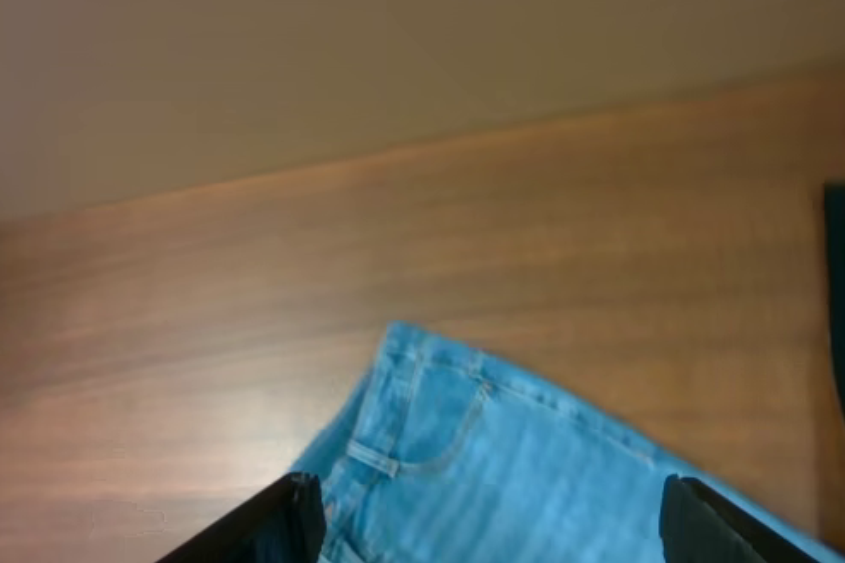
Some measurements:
Input: How far is the jeans seen at (x=493, y=486) from where the picture was taken, in mm?
Output: 434
